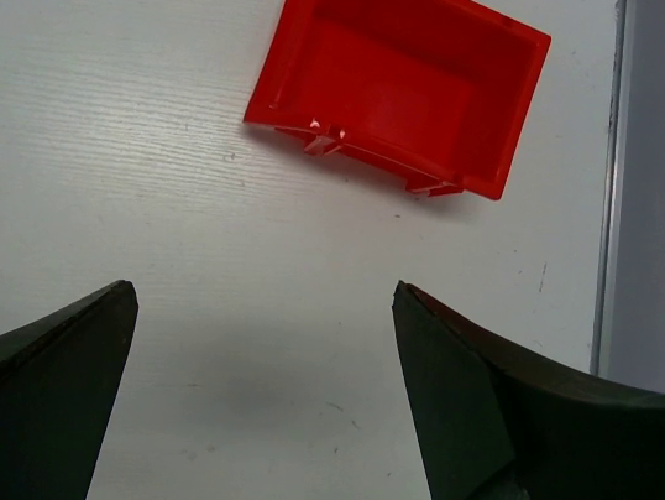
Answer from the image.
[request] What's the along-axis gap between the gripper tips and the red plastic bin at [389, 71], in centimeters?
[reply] Approx. 27.0 centimeters.
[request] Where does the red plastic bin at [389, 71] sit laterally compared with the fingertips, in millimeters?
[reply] Looks like 89 millimeters right.
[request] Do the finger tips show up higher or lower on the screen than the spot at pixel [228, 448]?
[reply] In the photo, the finger tips appear higher than the spot at pixel [228, 448].
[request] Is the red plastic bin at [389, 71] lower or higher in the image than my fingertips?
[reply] In the image, the red plastic bin at [389, 71] appears higher than the fingertips.
